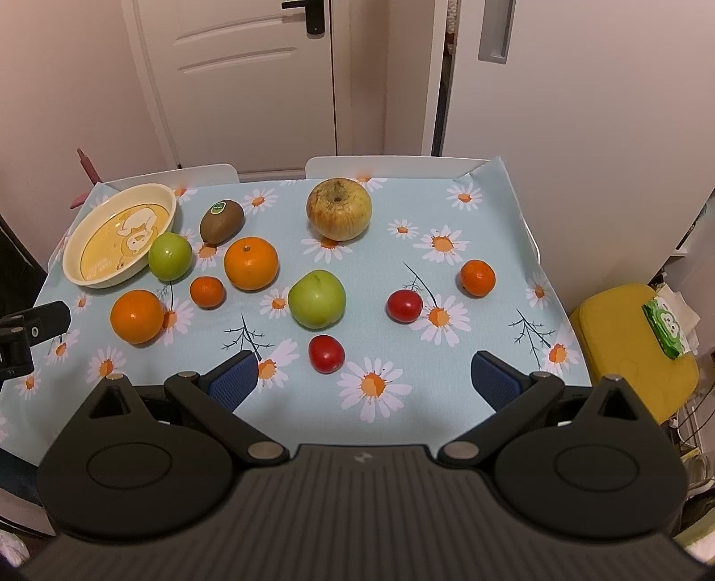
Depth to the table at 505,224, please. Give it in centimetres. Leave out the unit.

38.6

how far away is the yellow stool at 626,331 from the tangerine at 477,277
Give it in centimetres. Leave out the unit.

67.2

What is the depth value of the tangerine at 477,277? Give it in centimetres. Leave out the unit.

31.9

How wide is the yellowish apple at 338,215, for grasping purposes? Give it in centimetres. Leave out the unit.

7.2

